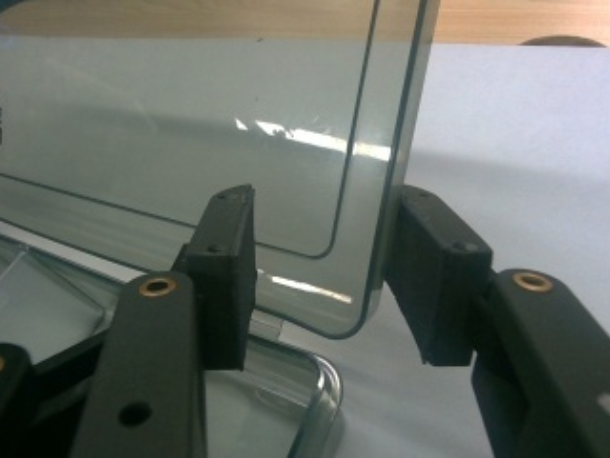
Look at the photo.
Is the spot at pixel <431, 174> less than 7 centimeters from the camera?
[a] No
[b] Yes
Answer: a
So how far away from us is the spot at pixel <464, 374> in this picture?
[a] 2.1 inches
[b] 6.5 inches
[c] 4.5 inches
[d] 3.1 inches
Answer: c
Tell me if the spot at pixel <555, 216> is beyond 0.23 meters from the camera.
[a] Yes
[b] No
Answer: b
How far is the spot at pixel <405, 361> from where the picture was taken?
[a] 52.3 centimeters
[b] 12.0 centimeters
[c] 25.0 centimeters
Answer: b
